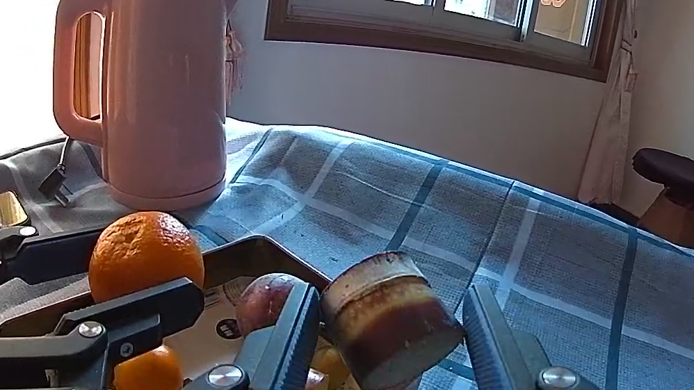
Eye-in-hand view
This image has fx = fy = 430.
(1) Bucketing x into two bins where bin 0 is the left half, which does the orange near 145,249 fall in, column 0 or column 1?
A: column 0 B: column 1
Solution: A: column 0
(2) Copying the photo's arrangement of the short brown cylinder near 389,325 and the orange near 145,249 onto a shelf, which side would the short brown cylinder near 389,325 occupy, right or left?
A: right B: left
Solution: A: right
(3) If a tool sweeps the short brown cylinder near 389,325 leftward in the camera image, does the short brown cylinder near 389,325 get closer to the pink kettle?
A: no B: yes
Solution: B: yes
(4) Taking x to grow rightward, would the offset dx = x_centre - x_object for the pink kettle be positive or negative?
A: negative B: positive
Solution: B: positive
